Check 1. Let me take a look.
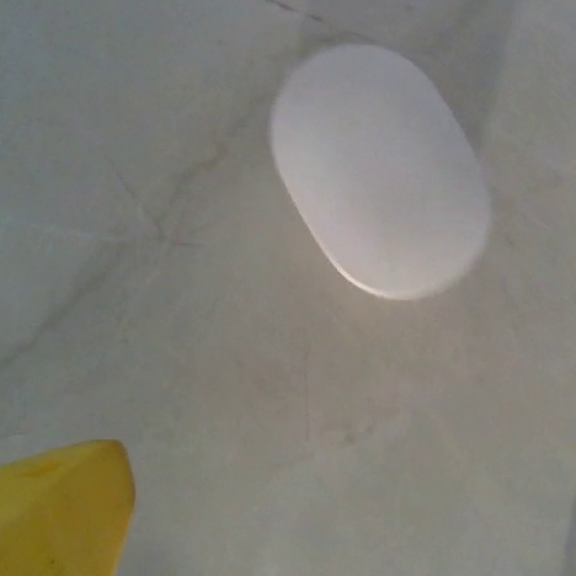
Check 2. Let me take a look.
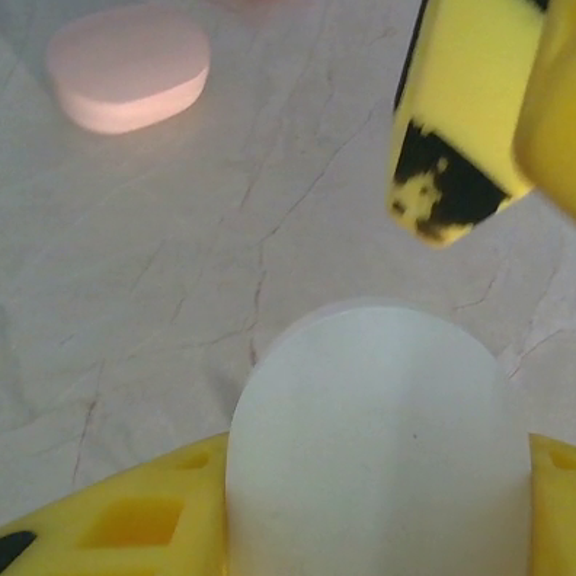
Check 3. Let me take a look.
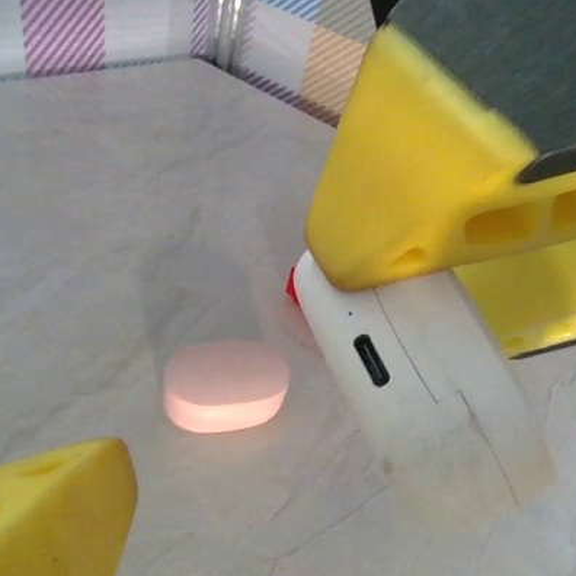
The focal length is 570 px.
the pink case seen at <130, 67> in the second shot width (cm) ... 6.0
